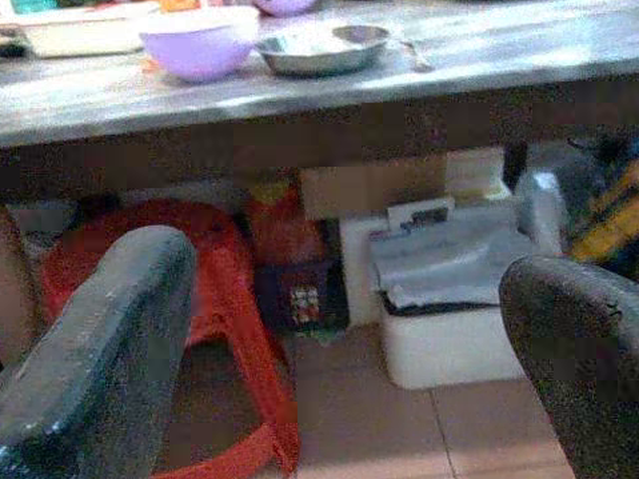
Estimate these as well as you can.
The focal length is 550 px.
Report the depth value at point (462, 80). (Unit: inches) I'd estimate 21.1 inches.
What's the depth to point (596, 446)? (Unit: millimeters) Roughly 77 millimeters from the viewpoint.
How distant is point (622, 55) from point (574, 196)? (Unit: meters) About 0.682 meters apart.
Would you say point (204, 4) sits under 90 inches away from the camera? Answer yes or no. yes
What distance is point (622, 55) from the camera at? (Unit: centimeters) The camera is 53.8 centimeters from point (622, 55).
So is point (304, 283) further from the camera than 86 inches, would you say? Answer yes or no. no
